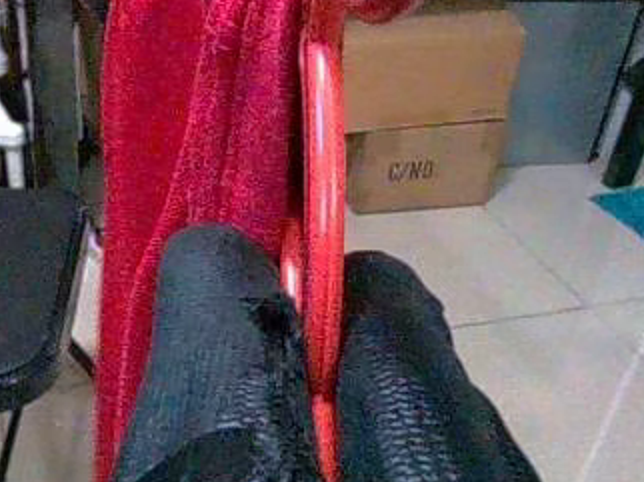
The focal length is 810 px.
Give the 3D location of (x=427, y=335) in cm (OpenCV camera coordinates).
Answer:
(1.0, 0.9, 7.6)

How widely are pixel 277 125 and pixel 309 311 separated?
2.9 centimetres

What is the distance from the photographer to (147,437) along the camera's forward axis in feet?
0.208

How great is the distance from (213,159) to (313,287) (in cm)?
3.3

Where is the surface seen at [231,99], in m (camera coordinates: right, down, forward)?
(-0.012, -0.019, 0.104)

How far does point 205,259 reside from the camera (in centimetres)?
8.1

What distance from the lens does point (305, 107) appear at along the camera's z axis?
0.315 ft

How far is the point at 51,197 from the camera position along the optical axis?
1042 mm

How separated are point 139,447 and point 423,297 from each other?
0.116ft

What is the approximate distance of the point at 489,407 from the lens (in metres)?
0.072

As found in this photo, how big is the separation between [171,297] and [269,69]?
0.036m

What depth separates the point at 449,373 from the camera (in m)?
0.072

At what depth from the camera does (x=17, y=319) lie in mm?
851

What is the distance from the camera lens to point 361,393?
0.229ft

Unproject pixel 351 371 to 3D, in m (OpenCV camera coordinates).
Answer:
(0.002, 0.011, 0.073)

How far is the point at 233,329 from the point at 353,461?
0.015 meters

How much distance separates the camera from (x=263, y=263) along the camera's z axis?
0.082 metres

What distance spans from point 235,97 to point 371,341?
0.142ft

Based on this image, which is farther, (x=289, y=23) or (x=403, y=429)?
(x=289, y=23)

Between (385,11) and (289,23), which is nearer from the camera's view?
(385,11)
